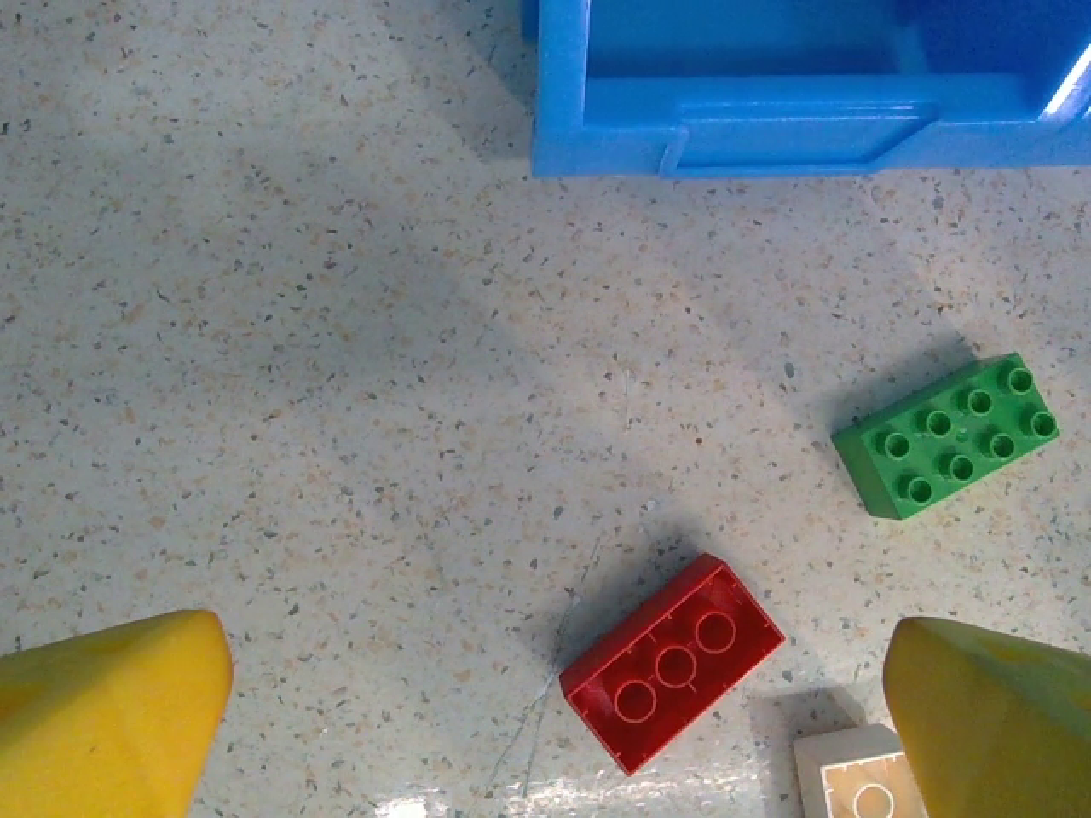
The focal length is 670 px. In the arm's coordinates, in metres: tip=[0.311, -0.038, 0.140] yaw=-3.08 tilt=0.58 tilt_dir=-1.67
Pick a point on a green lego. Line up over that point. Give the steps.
Green lego: pixel (945, 435)
Where the gripper would land: (517, 548)
Gap right in the image ≈ 0.135 m
Gap up in the image ≈ 0.036 m
Image right, in the arm's axes = (cos(yaw), sin(yaw)) = (cos(-3.08), sin(-3.08)) = (-0.998, -0.062)
Image up, in the arm's axes = (-sin(yaw), cos(yaw)) = (0.062, -0.998)
Move = gap right · image right + gap up · image up = 0.135 · (-0.998, -0.062) + 0.036 · (0.062, -0.998) = (-0.132, -0.044) m
Target = tip + move = (0.311, -0.038) + (-0.132, -0.044) = (0.179, -0.082) m
Length of the move = √((-0.132)² + (-0.044)²) = 0.139 m
Lined up before moving (within 0.02 m)? 0.139 ≥ 0.02, so no
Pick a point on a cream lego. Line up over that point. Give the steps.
Cream lego: pixel (861, 776)
Where the gripper would land: (517, 548)
Gap right in the image ≈ 0.105 m
Gap up in the image ≈ -0.069 m
Image right, in the arm's axes = (cos(yaw), sin(yaw)) = (cos(-3.08), sin(-3.08)) = (-0.998, -0.062)
Image up, in the arm's axes = (-sin(yaw), cos(yaw)) = (0.062, -0.998)
Move = gap right · image right + gap up · image up = 0.105 · (-0.998, -0.062) + (-0.069) · (0.062, -0.998) = (-0.109, 0.062) m
Target = tip + move = (0.311, -0.038) + (-0.109, 0.062) = (0.202, 0.024) m
Length of the move = √((-0.109)² + 0.062²) = 0.125 m
Lined up before moving (within 0.02 m)? 0.125 ≥ 0.02, so no
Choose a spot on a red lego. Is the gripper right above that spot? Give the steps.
Red lego: pixel (672, 663)
Where the gripper would land: (517, 548)
Gap right in the image ≈ 0.047 m
Gap up in the image ≈ -0.034 m
Image right, in the arm's axes = (cos(yaw), sin(yaw)) = (cos(-3.08), sin(-3.08)) = (-0.998, -0.062)
Image up, in the arm's axes = (-sin(yaw), cos(yaw)) = (0.062, -0.998)
Move = gap right · image right + gap up · image up = 0.047 · (-0.998, -0.062) + (-0.034) · (0.062, -0.998) = (-0.049, 0.031) m
Target = tip + move = (0.311, -0.038) + (-0.049, 0.031) = (0.262, -0.007) m
Length of the move = √((-0.049)² + 0.031²) = 0.058 m
Lined up (within 0.02 m)? 0.058 ≥ 0.02, so no
